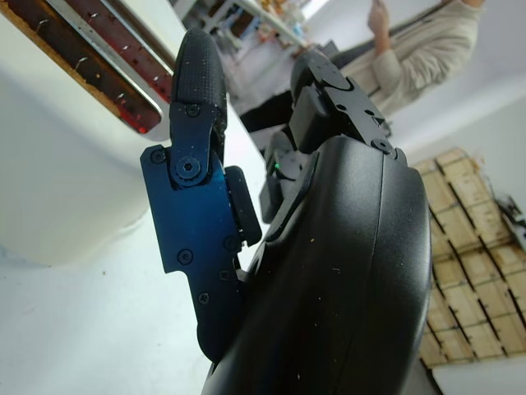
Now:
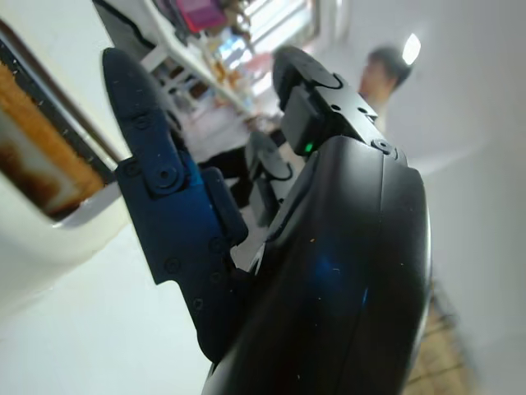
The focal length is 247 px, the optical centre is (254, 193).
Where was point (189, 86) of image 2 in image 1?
[230, 23]
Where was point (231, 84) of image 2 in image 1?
[277, 9]
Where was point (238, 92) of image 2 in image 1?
[286, 18]
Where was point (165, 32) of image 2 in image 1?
out of view
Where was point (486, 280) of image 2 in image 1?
out of view
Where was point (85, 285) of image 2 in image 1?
hidden
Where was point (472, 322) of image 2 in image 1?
out of view
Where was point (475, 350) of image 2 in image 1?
out of view
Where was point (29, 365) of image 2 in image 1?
[127, 289]
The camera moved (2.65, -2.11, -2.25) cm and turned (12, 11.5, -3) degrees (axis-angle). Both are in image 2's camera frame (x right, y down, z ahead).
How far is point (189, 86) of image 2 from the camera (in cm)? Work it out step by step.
Match in image 1: (230, 23)
Lens distortion: small
Without the rotation = (230, 23) rotated by (-12, -11.5, 3) degrees = (191, 84)
Parallax in x = 191 - 189 = 2 px, too small to triangulate
Depth by eye ≈ 272.3 cm
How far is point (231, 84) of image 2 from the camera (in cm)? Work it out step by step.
Match in image 1: (277, 9)
Lens distortion: small
Without the rotation = (277, 9) rotated by (-12, -11.5, 3) degrees = (235, 80)
Parallax in x = 235 - 231 = 4 px, too small to triangulate
Depth by eye ≈ 175.3 cm
